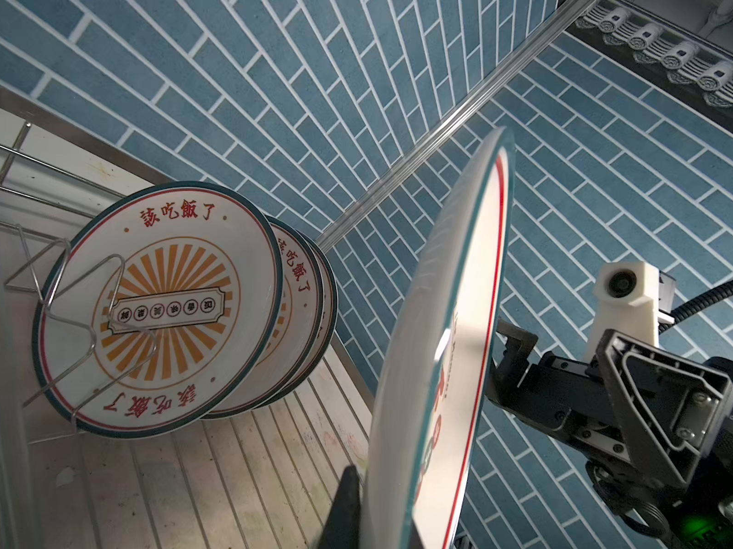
<question>Taking 34 inches as the threshold, is the spot at (590, 203) beyond it from the camera? Return a boolean.</question>
<answer>false</answer>
<question>From the camera, how far is the spot at (718, 82)? Round it.</question>
<answer>25 inches from the camera.</answer>
<question>What is the direct line distance between the spot at (509, 491) and the spot at (590, 203)? Round it.</question>
<answer>23 inches or so.</answer>
<question>depth of the spot at (513, 216)
Round it.</question>
<answer>28 inches, roughly.</answer>
<question>Which one is less deep in the scene, the spot at (146, 365) or the spot at (509, 491)?</question>
<answer>The spot at (146, 365), it seems.</answer>
<question>What's the as-the-crow-flies distance from the spot at (97, 100) to the spot at (176, 93)? Round it.</question>
<answer>~4 inches</answer>
<question>Where along the depth axis is the spot at (176, 93), counting from the camera? Round it.</question>
<answer>It's about 18 inches away.</answer>
